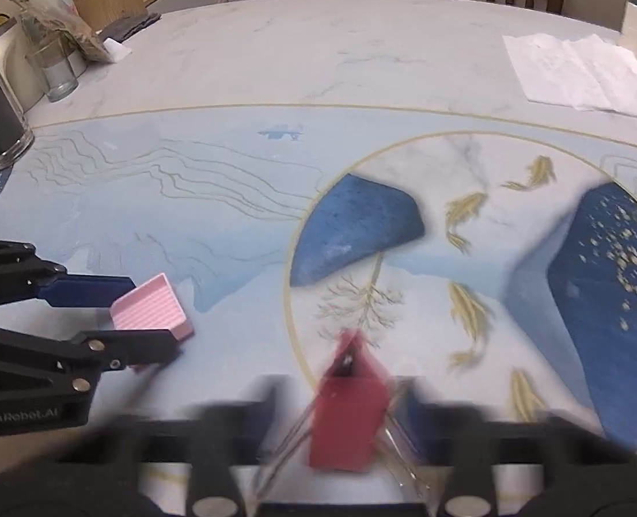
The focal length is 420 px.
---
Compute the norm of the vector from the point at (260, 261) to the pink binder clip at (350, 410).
approximately 0.133 m
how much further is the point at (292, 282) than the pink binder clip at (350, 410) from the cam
approximately 0.104 m
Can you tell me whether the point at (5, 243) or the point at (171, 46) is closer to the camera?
the point at (5, 243)
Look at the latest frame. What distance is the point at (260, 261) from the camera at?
approximately 0.246 m
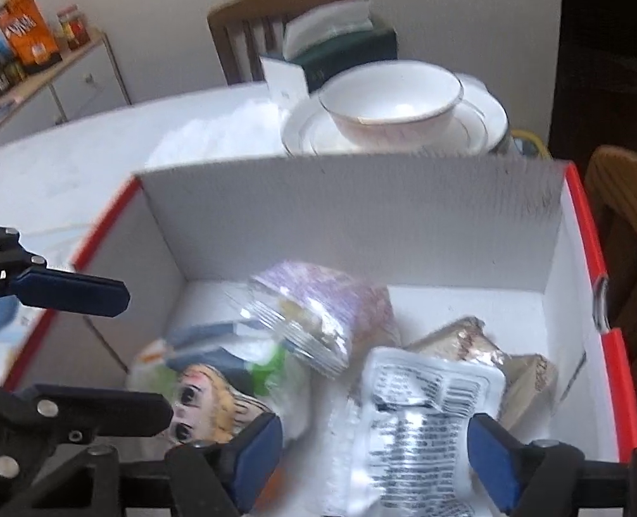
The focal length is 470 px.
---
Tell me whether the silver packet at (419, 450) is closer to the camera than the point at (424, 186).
yes
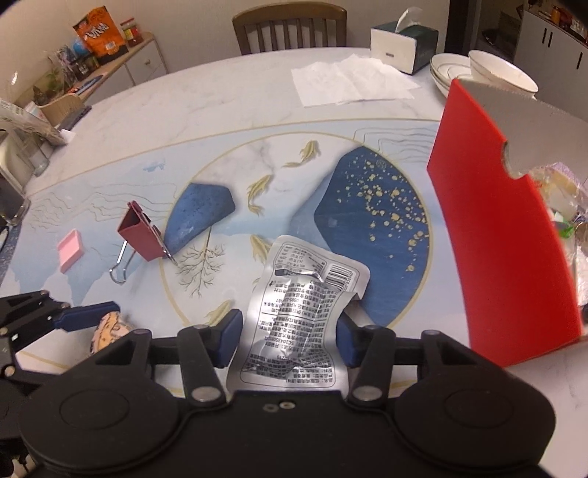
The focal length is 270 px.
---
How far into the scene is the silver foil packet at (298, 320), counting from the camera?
approximately 0.135 m
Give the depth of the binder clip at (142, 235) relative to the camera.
approximately 0.205 m
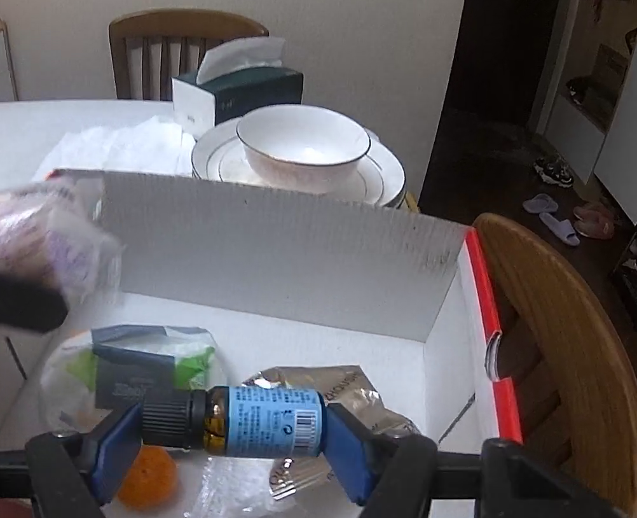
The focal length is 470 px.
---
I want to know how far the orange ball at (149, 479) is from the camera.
approximately 0.211 m
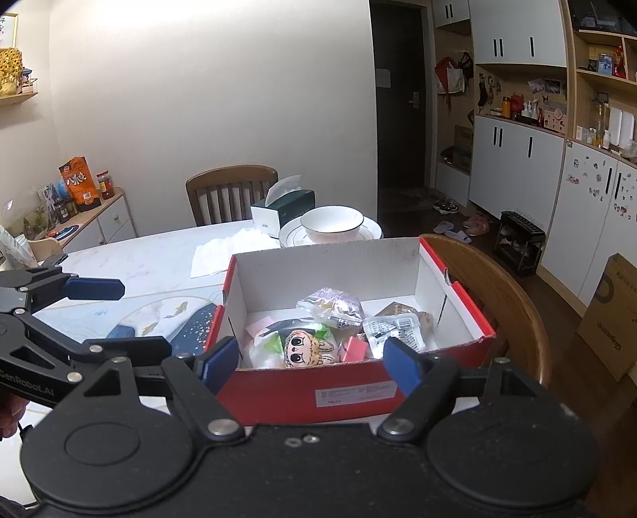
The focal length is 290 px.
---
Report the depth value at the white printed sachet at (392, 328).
approximately 0.338 m
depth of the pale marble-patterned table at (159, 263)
approximately 0.626 m
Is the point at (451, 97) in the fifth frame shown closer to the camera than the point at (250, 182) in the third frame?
no
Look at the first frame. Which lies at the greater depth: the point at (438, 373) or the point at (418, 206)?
the point at (418, 206)
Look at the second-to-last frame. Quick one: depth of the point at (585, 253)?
approximately 1.924 m
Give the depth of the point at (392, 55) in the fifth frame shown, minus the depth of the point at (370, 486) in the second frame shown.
2.104 m
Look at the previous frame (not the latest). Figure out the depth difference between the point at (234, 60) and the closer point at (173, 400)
approximately 0.399 m
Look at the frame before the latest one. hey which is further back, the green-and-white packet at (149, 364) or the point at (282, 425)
the green-and-white packet at (149, 364)
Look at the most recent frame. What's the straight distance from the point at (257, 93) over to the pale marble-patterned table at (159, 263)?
approximately 0.928 m
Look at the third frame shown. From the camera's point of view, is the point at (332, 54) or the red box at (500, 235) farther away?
the point at (332, 54)
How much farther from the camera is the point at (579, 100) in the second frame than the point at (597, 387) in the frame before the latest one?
1.609 m
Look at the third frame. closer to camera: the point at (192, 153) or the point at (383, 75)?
the point at (192, 153)
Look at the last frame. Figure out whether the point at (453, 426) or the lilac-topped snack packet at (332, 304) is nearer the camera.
the point at (453, 426)
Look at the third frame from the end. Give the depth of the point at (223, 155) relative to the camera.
approximately 0.294 m
